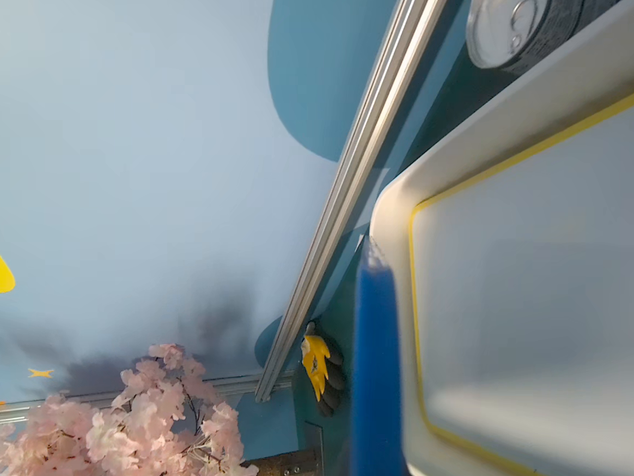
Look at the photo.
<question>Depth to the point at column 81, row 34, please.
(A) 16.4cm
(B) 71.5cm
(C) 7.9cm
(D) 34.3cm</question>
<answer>(D) 34.3cm</answer>
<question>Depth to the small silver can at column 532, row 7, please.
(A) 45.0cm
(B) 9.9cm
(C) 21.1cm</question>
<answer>(C) 21.1cm</answer>
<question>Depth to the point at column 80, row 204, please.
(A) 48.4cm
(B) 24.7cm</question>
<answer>(A) 48.4cm</answer>
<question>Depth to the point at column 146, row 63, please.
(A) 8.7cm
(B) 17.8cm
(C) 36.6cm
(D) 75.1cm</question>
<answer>(C) 36.6cm</answer>
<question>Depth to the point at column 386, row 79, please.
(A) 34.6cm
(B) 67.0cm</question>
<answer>(A) 34.6cm</answer>
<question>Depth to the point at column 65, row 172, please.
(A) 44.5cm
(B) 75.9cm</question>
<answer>(A) 44.5cm</answer>
